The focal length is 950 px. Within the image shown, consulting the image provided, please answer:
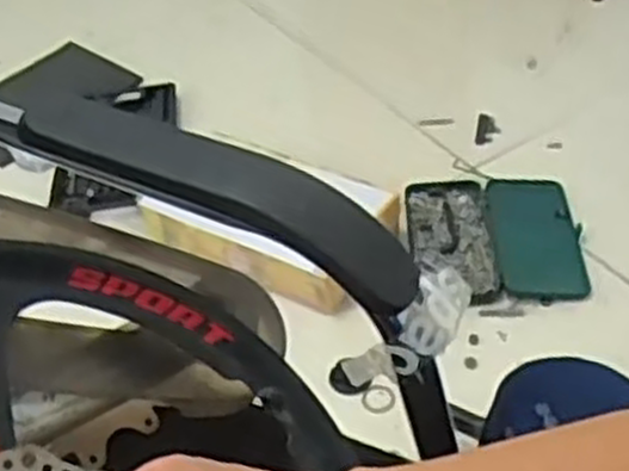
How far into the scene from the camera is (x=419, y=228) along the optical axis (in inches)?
56.86

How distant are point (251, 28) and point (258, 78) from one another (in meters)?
0.165

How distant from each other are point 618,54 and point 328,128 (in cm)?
54.0

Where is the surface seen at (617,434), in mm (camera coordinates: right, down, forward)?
(117, 77, 378)

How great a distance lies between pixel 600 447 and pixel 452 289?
0.683 ft

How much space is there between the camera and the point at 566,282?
135.2cm

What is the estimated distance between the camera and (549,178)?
4.955ft

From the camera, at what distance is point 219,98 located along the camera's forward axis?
1.717 m

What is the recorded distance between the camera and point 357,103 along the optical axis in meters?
1.688

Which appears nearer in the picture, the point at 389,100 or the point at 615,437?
the point at 615,437

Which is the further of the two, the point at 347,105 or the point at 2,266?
the point at 347,105

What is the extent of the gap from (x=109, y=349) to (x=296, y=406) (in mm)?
127

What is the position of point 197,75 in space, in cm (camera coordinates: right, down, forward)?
(-21.9, -29.9, 177.4)

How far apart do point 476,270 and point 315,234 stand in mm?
880

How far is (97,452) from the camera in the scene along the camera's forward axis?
65.9cm

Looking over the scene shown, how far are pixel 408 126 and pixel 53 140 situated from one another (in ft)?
3.705

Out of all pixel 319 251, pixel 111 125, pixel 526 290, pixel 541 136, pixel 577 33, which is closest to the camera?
pixel 319 251

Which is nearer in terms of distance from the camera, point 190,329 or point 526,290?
point 190,329

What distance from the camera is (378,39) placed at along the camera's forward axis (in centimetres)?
179.2

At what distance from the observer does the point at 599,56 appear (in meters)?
1.737

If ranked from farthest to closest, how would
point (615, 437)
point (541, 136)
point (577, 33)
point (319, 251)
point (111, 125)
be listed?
point (577, 33) > point (541, 136) > point (111, 125) > point (319, 251) > point (615, 437)

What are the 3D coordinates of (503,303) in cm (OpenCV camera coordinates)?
(26.0, 9.4, 133.7)

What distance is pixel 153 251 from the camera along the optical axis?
2.071 feet
